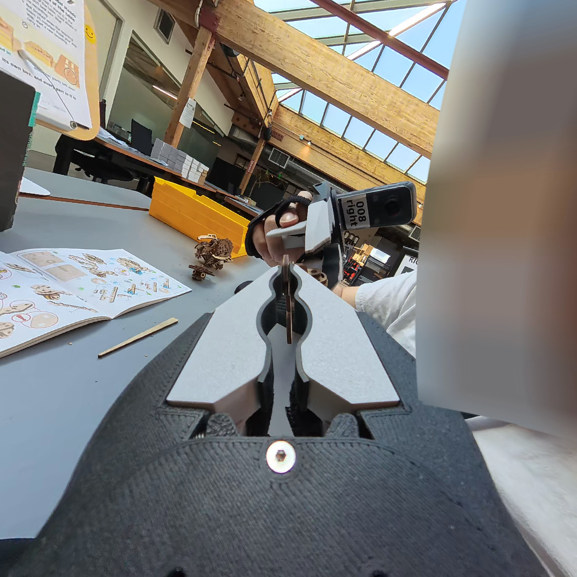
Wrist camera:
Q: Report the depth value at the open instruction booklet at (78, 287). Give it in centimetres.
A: 27.1 centimetres
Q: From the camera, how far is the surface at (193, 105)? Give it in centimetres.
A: 406.3 centimetres
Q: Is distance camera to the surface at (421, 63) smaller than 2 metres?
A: Nope
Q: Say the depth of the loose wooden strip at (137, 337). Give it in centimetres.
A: 25.0 centimetres
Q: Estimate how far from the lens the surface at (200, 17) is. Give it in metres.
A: 3.781 metres
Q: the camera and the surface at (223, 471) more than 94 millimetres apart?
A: Nope
